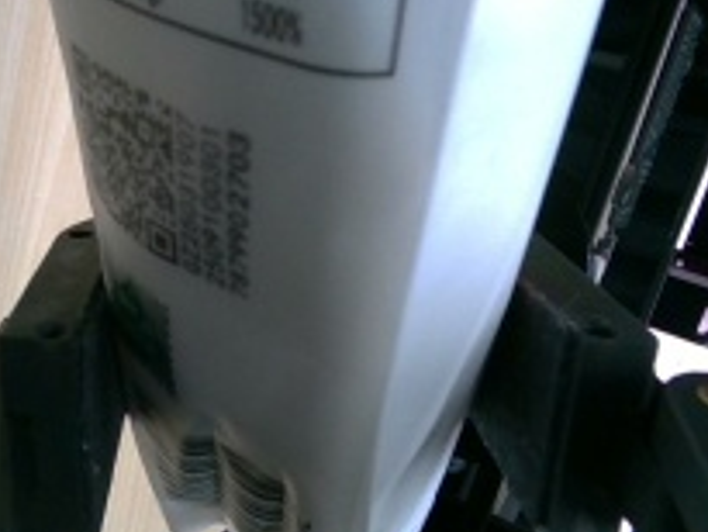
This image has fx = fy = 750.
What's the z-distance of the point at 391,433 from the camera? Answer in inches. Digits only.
2.9
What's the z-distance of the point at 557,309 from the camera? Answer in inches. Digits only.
3.3
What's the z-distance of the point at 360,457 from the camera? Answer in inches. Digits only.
2.9
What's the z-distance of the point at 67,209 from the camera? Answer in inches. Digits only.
9.7
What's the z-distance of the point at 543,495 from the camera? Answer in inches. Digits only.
3.3
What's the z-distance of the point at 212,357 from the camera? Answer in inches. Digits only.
2.9
